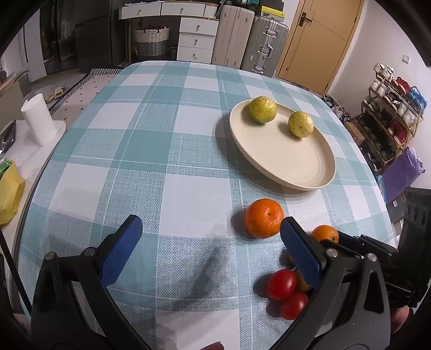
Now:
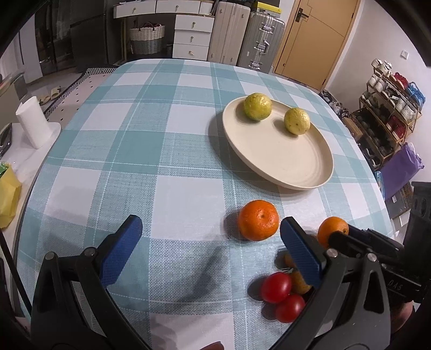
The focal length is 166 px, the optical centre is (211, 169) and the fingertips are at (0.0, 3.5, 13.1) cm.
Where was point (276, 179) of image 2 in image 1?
[281, 179]
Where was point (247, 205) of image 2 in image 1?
[253, 203]
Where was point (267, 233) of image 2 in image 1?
[274, 230]
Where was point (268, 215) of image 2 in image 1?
[274, 213]
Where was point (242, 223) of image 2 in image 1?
[249, 221]
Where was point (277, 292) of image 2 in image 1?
[282, 289]
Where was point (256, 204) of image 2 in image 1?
[262, 202]
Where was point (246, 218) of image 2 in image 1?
[252, 216]
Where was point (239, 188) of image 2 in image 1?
[245, 187]
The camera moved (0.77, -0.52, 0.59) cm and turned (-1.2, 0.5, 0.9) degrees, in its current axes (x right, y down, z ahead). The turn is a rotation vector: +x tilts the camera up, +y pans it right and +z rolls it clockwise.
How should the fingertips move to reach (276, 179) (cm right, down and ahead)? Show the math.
Same point in image 1: (281, 179)
Lens distortion: small
With the camera's turn undone = (281, 179) rotated by (1.2, -0.5, -0.9) degrees = (279, 174)
Disparity in y = 174 - 179 = -5 px, too small to triangulate
Depth ~ 19.7 cm
Right of the camera ~ 8.1 cm
Down from the camera ~ 1.3 cm
Offset = (right, down, depth) - fingertips = (8.1, 1.3, 19.7) - (0.0, 3.5, 13.1) = (8.1, -2.2, 6.6) cm
Between the fingers? no
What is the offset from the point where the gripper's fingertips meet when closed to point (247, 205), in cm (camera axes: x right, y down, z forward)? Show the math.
Same point in image 1: (253, 203)
Lens distortion: small
With the camera's turn undone = (253, 203) rotated by (1.2, -0.5, -0.9) degrees = (252, 199)
Disparity in y = 199 - 205 = -6 px, too small to triangulate
Depth ~ 17.4 cm
Right of the camera ~ 3.9 cm
Down from the camera ~ 3.9 cm
Offset = (right, down, depth) - fingertips = (3.9, 3.9, 17.4) - (0.0, 3.5, 13.1) = (3.9, 0.4, 4.3) cm
Between the fingers? no
